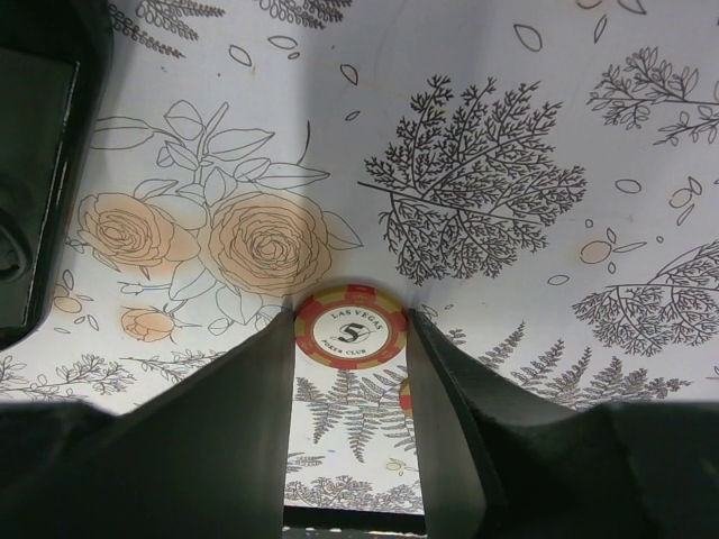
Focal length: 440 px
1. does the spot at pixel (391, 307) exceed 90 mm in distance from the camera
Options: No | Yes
Yes
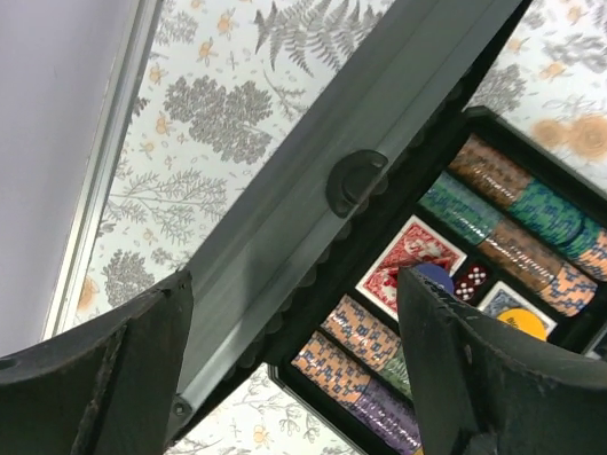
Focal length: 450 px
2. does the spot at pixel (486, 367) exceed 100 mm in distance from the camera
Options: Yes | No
No
